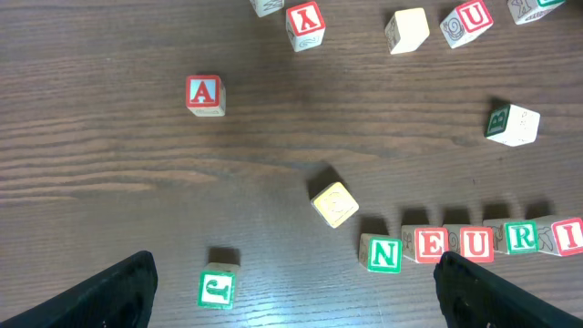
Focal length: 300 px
[request] Should the yellow-faced cube @ (334,204) go down or up in the frame in order to reach the green-lettered cube @ (217,288)?
[reply] down
[request] which direction does the yellow-faced cube @ (334,204) need to go to line up with the gripper, right or left as seen in the picture?
[reply] left
[request] Looking at the picture, would you say the green-lettered cube @ (217,288) is left or right of the yellow-faced cube @ (334,204)?
[reply] left
